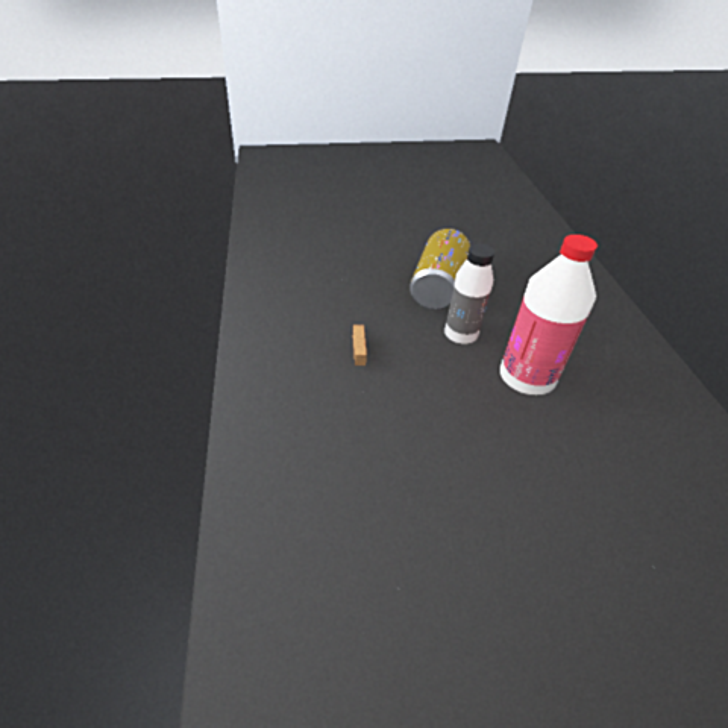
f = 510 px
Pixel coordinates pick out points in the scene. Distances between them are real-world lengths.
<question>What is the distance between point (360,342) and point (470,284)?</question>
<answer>about 151 mm</answer>
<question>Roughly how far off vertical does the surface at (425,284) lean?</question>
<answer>about 1 degree</answer>
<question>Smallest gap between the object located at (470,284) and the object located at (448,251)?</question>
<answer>about 16 mm</answer>
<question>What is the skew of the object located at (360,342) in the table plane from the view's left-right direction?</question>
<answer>about 86 degrees</answer>
